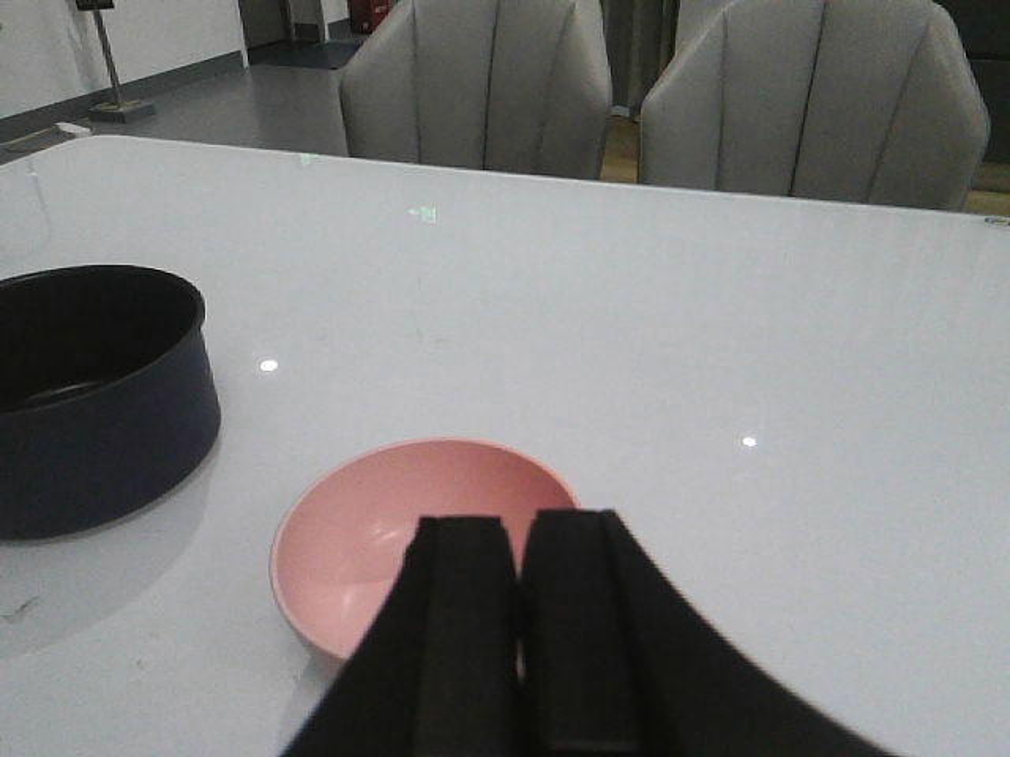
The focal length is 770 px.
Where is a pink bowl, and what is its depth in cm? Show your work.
Position in the image: (381, 536)
Edge pixels: (274, 599), (535, 460)
Apparent size = √((535 − 274)² + (599 − 460)²) = 296 px
Physical size ≈ 13.6 cm
Depth = focal length × physical size / apparent size = 770 × 13.6 / 296 = 35.4 cm
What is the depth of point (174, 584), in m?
0.39
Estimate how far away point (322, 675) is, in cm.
34.5
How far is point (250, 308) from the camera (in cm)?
63.5
